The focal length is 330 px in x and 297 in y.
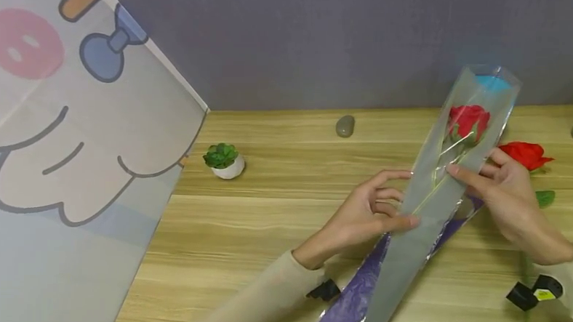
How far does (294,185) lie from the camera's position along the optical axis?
2.073 ft

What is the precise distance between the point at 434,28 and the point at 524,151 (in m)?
0.27

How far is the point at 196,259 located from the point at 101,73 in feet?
1.19

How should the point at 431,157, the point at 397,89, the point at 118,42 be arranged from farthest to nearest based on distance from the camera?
1. the point at 397,89
2. the point at 118,42
3. the point at 431,157

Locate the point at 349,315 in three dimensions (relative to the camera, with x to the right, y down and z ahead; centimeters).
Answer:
(9.3, 24.5, 48.0)

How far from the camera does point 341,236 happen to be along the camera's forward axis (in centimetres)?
41.2

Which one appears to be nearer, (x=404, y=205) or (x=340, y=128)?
(x=404, y=205)

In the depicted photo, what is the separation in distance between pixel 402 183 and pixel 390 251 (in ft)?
0.34

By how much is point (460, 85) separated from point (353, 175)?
0.871 feet

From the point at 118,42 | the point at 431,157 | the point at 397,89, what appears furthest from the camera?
the point at 397,89

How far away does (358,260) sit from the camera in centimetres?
51.9

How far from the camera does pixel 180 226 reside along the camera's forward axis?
644mm

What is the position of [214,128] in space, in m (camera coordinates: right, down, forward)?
(-0.162, -0.083, 0.774)

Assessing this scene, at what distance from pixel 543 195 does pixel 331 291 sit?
38.2 cm

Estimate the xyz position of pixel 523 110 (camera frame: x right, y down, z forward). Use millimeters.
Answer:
(472, -109, 593)

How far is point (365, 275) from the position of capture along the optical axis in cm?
50.2

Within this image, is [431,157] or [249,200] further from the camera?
[249,200]

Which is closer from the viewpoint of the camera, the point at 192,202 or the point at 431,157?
the point at 431,157

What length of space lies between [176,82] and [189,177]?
0.22 metres

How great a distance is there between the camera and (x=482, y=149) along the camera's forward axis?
413mm

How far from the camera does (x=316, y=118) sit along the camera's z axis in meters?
0.71

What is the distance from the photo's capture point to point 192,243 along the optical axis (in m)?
0.62

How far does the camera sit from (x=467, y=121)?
406 millimetres
